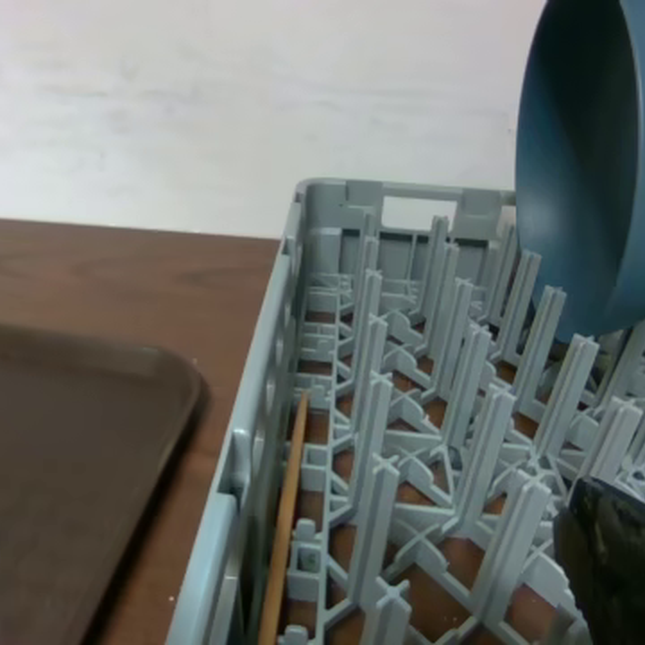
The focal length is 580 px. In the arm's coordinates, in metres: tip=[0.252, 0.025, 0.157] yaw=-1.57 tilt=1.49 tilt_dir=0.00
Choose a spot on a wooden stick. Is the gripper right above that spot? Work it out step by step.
Wooden stick: at (282, 520)
Spot straight below the gripper: below the image
Offset right in the image ≈ 0.007 m
Offset up in the image ≈ 0.130 m
Image right, in the arm's axes = (cos(yaw), sin(yaw)) = (cos(-1.57), sin(-1.57)) = (0.001, -1.000)
Image up, in the arm's axes = (-sin(yaw), cos(yaw)) = (1.000, 0.001)
Move = offset right * image right + offset up * image up = 0.007 * (0.001, -1.000) + 0.130 * (1.000, 0.001) = (0.130, -0.007) m
New position = tip + move = (0.252, 0.025) + (0.130, -0.007) = (0.382, 0.018) m
Distance to move = sqrt(0.130^2 + (-0.007)^2) = 0.130 m
Lined up (within 0.02 m)? 0.130 >= 0.02, so no
